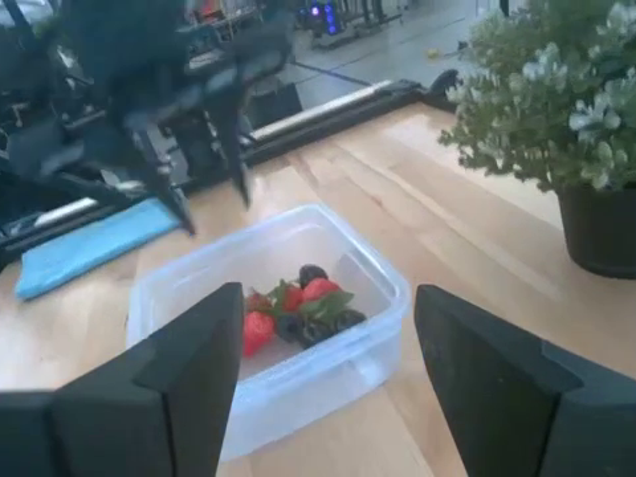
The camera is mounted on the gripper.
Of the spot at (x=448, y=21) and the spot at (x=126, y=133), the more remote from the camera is the spot at (x=448, y=21).
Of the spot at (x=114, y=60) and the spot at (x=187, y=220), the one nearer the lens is the spot at (x=114, y=60).
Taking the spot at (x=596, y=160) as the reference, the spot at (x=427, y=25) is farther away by 160.3 inches.
